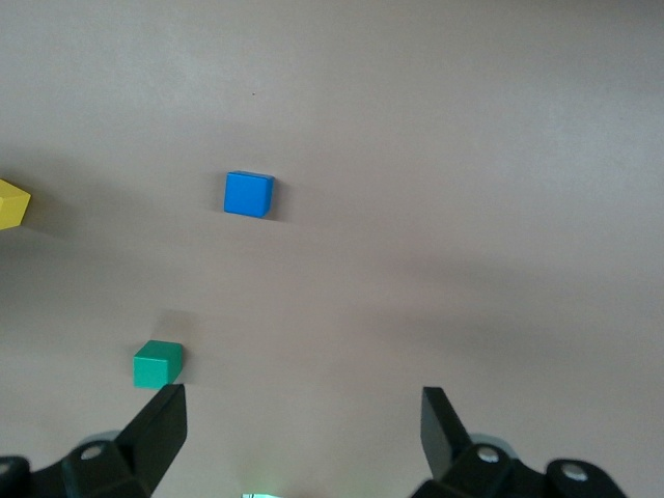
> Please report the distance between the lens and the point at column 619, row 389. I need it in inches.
24.0 inches or so.
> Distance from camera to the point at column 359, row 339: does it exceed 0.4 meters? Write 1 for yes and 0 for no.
1
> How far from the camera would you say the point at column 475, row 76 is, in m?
0.504 meters from the camera.
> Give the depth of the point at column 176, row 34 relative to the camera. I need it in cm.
The camera is 49.5 centimeters from the point at column 176, row 34.
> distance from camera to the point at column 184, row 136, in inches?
20.6 inches from the camera.
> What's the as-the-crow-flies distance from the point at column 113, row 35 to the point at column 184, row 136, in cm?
About 14.5 centimeters.
